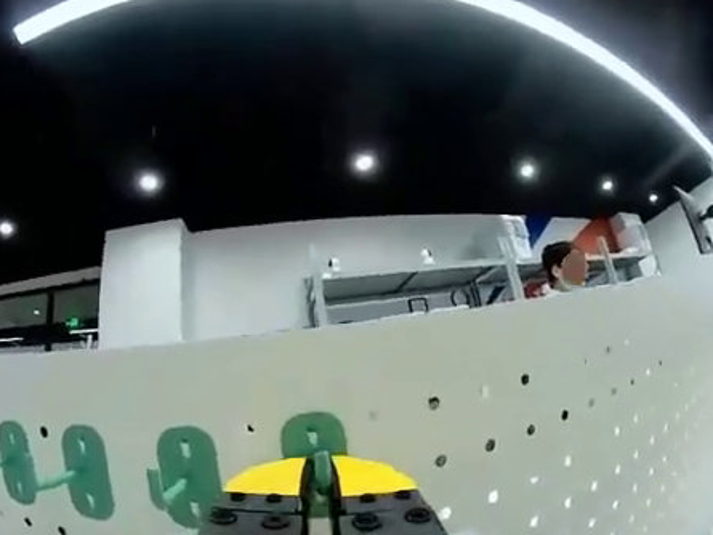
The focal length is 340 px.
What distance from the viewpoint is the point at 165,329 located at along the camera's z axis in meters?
2.080

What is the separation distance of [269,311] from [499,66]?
2.606 m

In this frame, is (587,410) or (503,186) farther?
(503,186)

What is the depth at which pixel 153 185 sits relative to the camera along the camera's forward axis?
7.094ft

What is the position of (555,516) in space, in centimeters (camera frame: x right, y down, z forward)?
(11.3, 12.5, 12.0)

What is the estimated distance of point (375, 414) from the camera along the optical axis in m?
0.126

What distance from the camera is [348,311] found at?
265.3 cm

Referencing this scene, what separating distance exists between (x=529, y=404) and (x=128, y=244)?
2843mm

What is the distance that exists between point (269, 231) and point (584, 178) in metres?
3.631

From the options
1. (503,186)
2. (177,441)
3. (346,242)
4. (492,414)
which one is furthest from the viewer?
(503,186)

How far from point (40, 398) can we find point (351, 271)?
206.3 cm

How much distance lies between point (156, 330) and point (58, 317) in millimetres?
1744

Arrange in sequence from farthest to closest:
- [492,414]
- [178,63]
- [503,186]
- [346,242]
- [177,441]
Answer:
[503,186] > [346,242] > [178,63] > [492,414] > [177,441]

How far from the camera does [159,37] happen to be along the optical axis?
138.2 cm

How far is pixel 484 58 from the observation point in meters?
1.976

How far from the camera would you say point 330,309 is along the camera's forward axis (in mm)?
2627

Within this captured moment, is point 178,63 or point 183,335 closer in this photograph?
point 178,63

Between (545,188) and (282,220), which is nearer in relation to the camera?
(282,220)

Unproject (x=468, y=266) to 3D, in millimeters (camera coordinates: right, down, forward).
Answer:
(827, -17, 2402)

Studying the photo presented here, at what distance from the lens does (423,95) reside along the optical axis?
2238 mm

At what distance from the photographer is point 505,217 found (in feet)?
9.089

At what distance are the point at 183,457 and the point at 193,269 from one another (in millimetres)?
2747

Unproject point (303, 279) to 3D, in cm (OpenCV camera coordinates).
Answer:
(-42.6, 9.6, 271.7)
